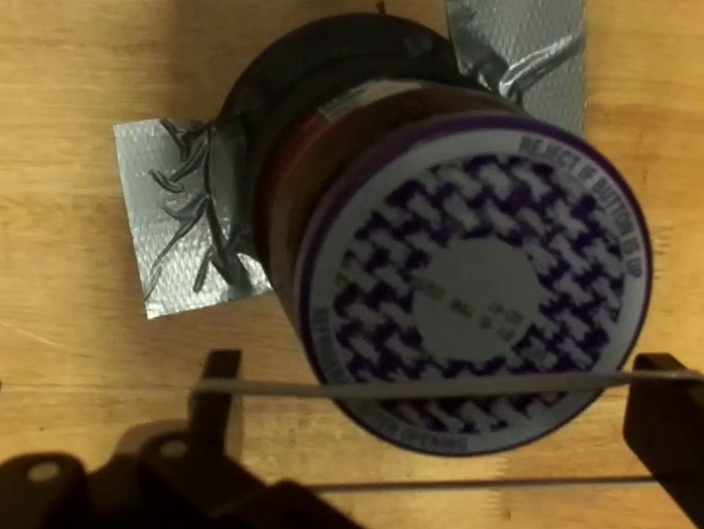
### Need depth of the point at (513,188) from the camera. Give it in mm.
The camera is 139 mm from the point at (513,188).

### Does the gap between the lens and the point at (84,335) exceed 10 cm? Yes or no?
yes

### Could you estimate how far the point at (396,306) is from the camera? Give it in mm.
142 mm, roughly.

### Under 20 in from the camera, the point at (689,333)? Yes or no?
yes

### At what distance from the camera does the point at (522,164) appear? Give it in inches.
About 5.4 in from the camera.

